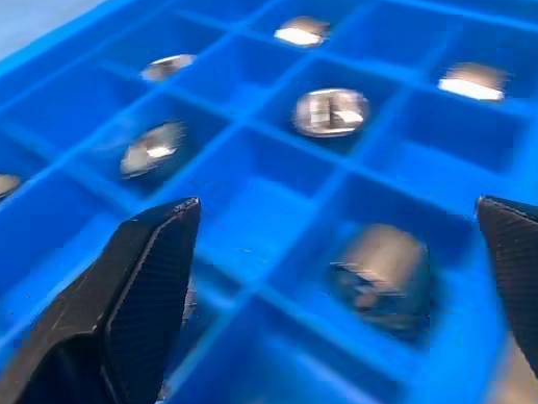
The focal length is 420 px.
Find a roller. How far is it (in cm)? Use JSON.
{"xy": [380, 263], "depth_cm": 13.9}
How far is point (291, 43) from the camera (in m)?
0.232
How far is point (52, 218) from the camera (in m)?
0.183
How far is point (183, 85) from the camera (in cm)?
22.0
